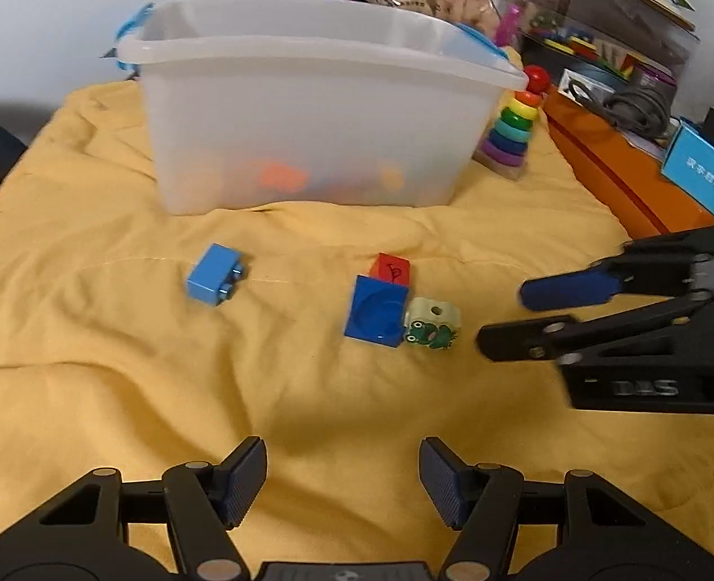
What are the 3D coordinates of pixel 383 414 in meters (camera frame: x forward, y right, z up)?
(0.197, 0.013, -0.059)

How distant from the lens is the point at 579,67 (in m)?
0.506

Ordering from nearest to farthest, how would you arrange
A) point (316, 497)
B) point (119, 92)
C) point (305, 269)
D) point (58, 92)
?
point (316, 497)
point (305, 269)
point (119, 92)
point (58, 92)

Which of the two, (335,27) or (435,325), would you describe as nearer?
(435,325)

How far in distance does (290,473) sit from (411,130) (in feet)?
0.746

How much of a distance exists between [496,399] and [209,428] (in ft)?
0.484

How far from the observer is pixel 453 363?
0.740 feet

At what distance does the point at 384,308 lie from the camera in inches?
9.02

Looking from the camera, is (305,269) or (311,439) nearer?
(311,439)

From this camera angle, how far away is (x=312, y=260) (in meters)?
0.259

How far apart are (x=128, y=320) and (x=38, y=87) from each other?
30.88 inches

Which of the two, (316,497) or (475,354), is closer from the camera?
(316,497)

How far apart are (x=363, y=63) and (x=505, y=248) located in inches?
6.71

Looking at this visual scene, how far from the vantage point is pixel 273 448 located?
0.572 ft

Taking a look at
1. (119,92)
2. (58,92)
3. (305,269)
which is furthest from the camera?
(58,92)

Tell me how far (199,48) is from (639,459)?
0.337 metres

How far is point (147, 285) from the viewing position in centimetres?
22.6

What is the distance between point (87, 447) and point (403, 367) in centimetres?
16.1

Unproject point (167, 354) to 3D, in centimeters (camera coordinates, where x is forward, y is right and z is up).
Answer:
(19.6, -9.5, -3.0)

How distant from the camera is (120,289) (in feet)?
0.721

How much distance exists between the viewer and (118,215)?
0.862 ft

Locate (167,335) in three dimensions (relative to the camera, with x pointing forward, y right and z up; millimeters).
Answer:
(204, -98, -21)

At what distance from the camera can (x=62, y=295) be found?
207 mm
